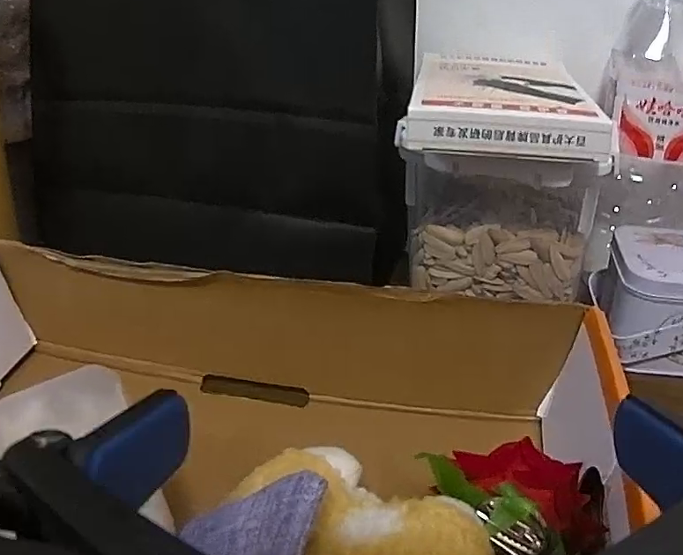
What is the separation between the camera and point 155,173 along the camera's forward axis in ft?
1.356

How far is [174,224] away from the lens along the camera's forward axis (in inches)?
16.64

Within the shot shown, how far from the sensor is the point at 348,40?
33.7 centimetres

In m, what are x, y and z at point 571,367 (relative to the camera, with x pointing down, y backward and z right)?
(0.042, -0.286, 0.104)

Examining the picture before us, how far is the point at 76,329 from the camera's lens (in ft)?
1.158

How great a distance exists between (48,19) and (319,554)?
38.2 cm

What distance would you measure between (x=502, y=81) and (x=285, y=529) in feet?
0.887

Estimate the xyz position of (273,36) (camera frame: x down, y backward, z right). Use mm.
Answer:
(-135, -352, -40)

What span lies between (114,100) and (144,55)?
1.57 inches

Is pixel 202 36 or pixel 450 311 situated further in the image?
pixel 202 36

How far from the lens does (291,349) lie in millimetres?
326

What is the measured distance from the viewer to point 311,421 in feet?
1.060

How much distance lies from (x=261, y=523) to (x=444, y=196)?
224 mm

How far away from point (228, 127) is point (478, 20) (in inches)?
7.43

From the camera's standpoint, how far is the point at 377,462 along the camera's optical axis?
297mm

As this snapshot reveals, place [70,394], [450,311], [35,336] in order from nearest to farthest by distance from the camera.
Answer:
1. [70,394]
2. [450,311]
3. [35,336]

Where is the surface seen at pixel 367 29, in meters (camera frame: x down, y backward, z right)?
(-0.131, -0.330, 0.012)

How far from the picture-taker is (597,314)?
0.272 meters

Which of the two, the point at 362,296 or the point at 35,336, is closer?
the point at 362,296

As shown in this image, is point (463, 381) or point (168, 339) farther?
point (168, 339)

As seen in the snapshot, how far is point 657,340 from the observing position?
339mm

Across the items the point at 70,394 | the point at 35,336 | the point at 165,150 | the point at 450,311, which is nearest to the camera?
the point at 70,394
